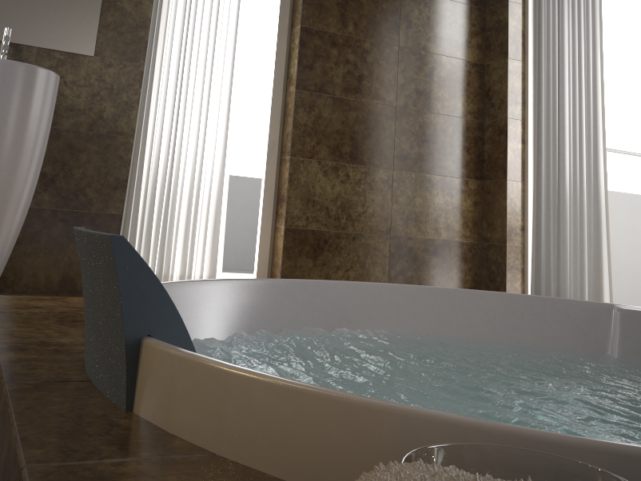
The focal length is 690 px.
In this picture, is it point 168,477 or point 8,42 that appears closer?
point 168,477

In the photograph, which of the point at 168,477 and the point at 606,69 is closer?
the point at 168,477

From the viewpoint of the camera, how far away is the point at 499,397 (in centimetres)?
140

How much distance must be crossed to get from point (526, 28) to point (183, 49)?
209cm

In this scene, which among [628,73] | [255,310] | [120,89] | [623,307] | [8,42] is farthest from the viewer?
[628,73]

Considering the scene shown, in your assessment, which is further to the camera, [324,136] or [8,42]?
[324,136]

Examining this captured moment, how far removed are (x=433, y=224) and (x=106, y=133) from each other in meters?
1.88

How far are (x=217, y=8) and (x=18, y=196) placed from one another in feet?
4.41

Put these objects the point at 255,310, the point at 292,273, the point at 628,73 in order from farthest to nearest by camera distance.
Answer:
the point at 628,73
the point at 292,273
the point at 255,310

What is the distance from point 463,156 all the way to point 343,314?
7.26ft

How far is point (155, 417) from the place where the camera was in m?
0.87

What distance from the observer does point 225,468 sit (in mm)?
749

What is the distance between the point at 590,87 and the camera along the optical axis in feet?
11.2

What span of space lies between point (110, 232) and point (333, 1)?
1699 mm

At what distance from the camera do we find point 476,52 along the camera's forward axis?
163 inches

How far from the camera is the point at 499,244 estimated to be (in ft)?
13.3

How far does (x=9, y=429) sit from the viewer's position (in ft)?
2.75

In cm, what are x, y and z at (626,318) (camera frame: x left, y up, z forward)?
(-86, -21, 209)

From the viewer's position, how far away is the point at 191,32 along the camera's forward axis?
326cm

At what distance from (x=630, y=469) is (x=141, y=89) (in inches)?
116

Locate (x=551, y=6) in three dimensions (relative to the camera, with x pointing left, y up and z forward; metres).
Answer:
(-1.26, 1.25, 3.61)

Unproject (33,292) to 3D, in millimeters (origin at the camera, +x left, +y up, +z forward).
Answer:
(1229, -215, 3068)

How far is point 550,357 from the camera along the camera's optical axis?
195 cm
